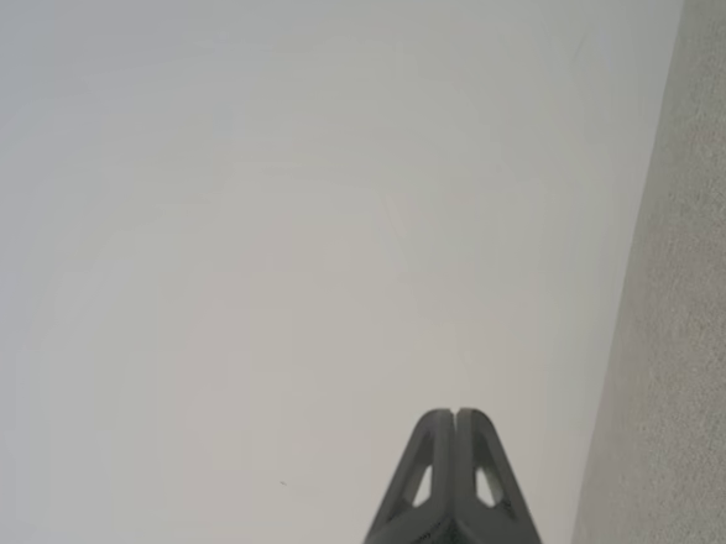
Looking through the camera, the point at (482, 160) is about 52.8 cm away.
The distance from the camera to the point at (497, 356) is 57.7 cm.
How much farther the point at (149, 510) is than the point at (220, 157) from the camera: 12.1 cm.
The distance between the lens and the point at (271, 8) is 49.7 cm.
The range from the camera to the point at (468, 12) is 49.2 cm.
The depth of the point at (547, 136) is 52.1 cm.
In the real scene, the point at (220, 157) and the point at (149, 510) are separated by 38.1 cm, point to point.
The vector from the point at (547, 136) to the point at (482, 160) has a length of 5.9 cm.
